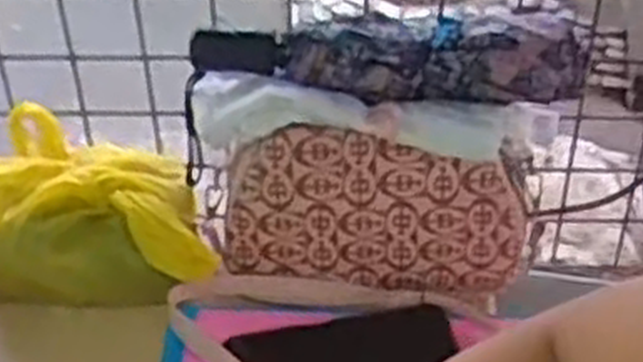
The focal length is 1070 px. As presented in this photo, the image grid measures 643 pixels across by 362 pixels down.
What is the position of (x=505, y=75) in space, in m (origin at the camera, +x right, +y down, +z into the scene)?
(0.127, -0.073, 0.743)

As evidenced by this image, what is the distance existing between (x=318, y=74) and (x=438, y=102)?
0.284ft

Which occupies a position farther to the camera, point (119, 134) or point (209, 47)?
point (119, 134)

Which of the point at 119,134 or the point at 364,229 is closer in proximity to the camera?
the point at 364,229

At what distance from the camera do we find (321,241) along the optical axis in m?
0.808

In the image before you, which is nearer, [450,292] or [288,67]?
[288,67]

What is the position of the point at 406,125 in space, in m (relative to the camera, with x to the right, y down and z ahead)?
(0.059, -0.038, 0.750)

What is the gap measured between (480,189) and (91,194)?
287mm

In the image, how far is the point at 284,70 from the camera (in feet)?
2.524

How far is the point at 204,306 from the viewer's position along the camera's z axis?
82.9 centimetres

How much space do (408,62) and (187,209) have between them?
21.2 cm

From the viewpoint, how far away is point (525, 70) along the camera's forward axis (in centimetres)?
73.6

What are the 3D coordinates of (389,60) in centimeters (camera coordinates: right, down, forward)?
(4.7, -8.3, 74.6)

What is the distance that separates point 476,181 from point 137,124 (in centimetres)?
28.5

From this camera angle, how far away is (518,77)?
73.6 centimetres

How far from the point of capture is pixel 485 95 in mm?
751

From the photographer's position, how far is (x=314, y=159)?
0.765 meters

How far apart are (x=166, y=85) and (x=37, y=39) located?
4.11 inches

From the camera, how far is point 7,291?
0.821m

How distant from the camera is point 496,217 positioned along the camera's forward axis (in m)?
0.803

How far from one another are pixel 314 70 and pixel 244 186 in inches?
3.90
